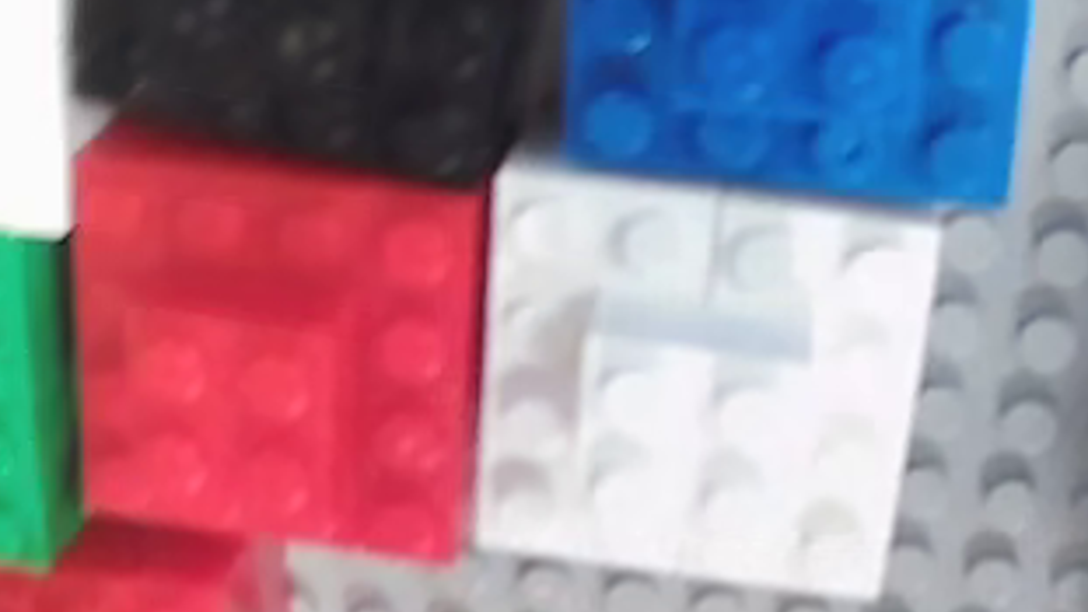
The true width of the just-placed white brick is 0.03 metres.
